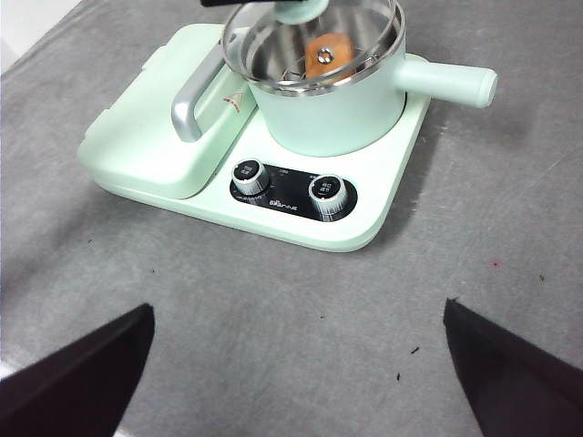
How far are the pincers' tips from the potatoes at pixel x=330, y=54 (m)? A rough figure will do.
roughly 0.30 meters

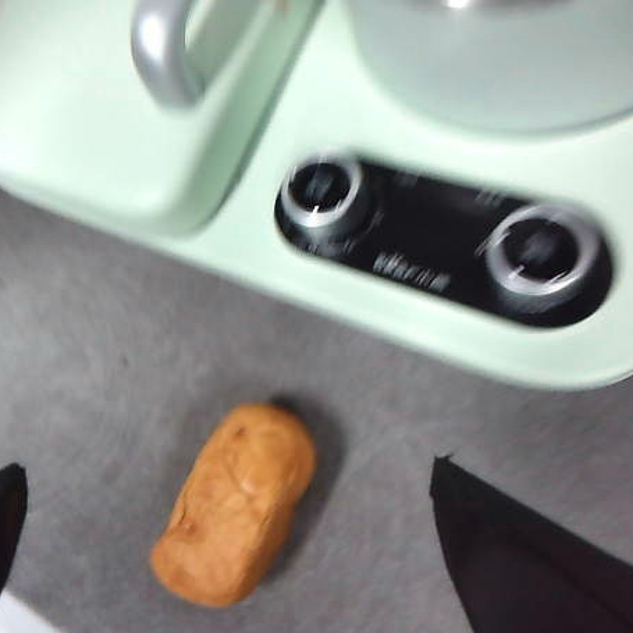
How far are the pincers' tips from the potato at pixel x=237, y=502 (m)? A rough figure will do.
roughly 0.15 meters

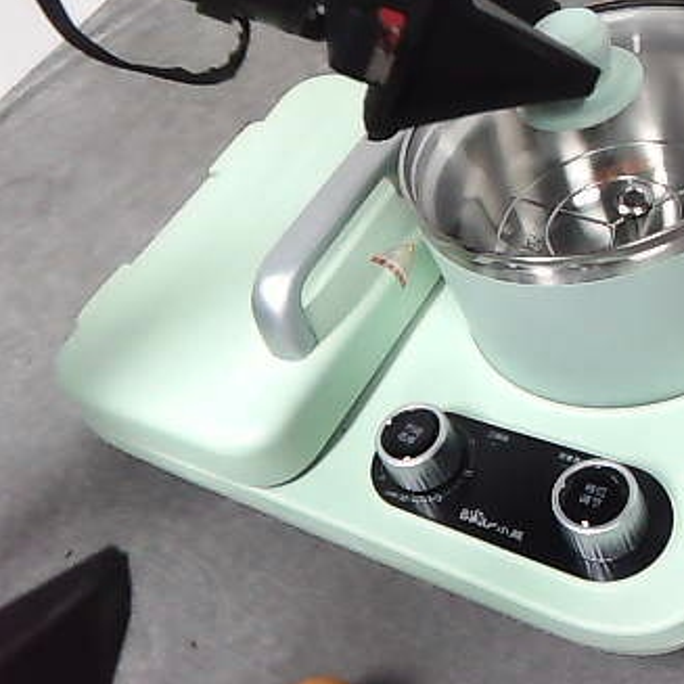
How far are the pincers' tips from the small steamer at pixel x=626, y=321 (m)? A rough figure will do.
roughly 0.24 meters

